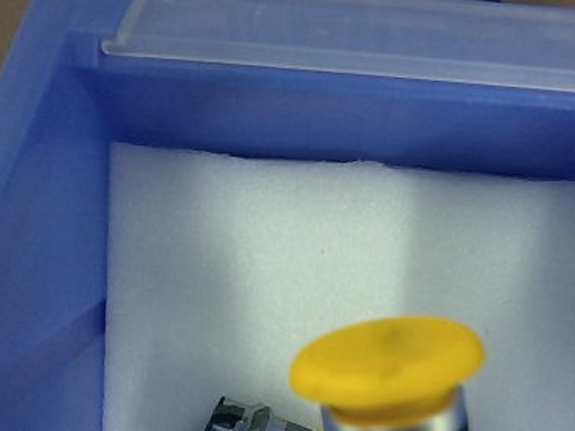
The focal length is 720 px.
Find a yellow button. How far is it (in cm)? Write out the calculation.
Location: (369, 371)
Opposite edges: (298, 392), (483, 345)
Apparent size = sqrt((483 - 298)^2 + (392 - 345)^2) = 191 px
Actual size ≈ 4.2 cm
Distance from the camera = focal length * actual size / apparent size = 720 * 4.2 / 191 = 15.8 cm
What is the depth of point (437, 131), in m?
0.220
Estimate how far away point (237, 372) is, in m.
0.246
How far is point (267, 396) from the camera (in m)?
0.248
